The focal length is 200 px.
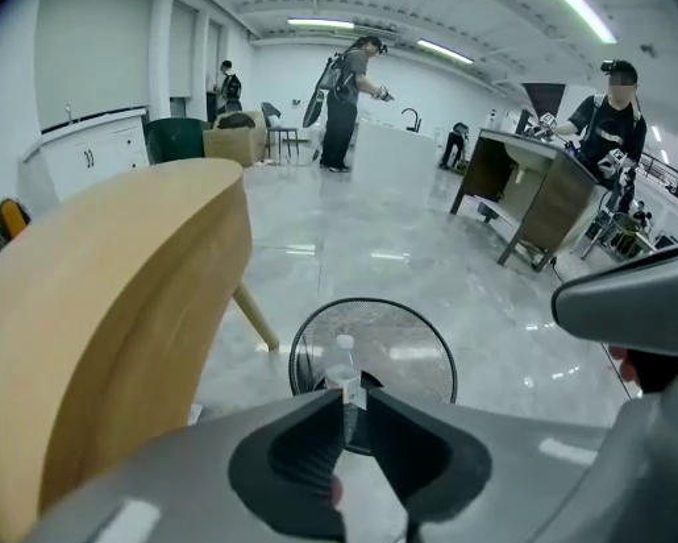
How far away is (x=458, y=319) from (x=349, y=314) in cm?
54.2

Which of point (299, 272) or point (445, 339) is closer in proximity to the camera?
point (445, 339)

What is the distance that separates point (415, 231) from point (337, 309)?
1.036 meters

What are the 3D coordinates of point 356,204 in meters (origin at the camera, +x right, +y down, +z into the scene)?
(0.118, -0.476, 1.394)

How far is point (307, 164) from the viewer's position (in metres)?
2.396

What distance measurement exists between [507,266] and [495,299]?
45.5 cm

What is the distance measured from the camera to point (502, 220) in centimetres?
179.5

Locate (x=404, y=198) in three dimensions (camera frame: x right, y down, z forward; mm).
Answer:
(583, -668, 1706)

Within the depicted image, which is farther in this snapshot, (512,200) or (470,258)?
(512,200)

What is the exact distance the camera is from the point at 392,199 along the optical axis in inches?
63.64

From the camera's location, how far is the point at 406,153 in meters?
1.639

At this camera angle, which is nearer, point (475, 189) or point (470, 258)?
point (470, 258)

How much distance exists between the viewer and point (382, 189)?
5.996 ft

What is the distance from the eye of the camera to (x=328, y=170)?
219.0 centimetres

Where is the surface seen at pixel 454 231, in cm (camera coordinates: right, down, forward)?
(81.7, -30.0, 128.6)

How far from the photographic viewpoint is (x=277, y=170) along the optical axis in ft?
6.718

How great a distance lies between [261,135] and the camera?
228.6cm

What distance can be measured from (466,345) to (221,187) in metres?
0.738

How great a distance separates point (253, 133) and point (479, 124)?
5.431 metres

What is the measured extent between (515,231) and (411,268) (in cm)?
171.3

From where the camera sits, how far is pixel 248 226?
0.873ft

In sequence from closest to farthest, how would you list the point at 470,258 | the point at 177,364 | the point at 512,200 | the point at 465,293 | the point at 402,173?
the point at 177,364, the point at 465,293, the point at 470,258, the point at 512,200, the point at 402,173

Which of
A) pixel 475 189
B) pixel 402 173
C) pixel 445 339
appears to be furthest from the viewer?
pixel 402 173
